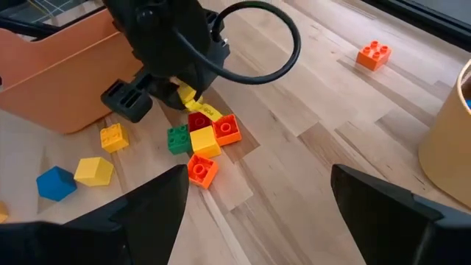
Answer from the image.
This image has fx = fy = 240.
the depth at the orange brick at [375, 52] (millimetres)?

336 mm.

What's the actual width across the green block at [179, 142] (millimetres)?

32 mm.

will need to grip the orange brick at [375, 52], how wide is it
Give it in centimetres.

3.9 cm.

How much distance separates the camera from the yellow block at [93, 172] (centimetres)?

30.4 cm.

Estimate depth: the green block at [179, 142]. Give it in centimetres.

31.8 cm.

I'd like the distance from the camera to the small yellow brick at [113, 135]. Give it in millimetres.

341 mm.

